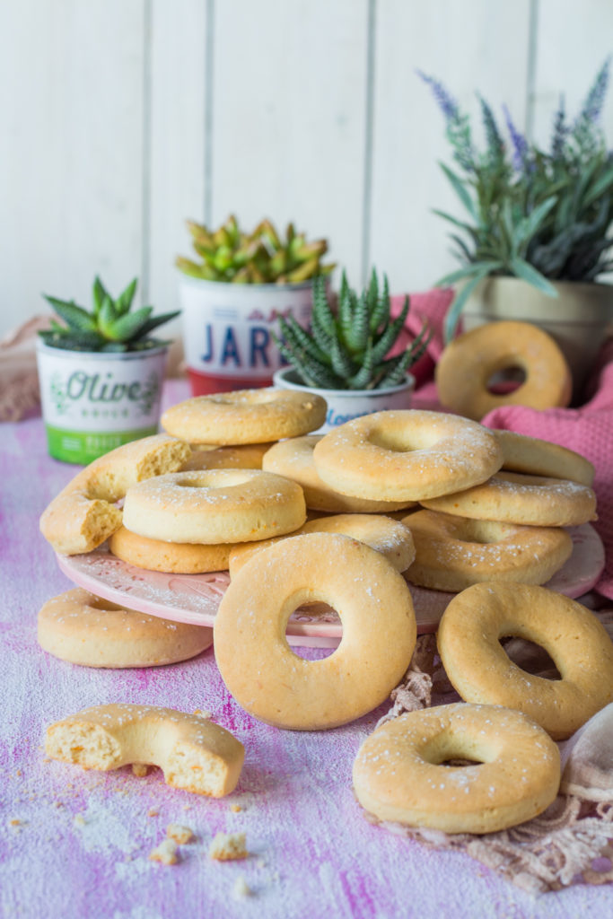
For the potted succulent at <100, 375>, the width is seven centimetres.
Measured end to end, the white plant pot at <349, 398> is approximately seven centimetres.
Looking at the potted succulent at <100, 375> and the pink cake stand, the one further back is the potted succulent.
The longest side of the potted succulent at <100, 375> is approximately eleven centimetres.
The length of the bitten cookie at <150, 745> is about seven centimetres.
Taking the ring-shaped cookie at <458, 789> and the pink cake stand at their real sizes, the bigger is the pink cake stand.
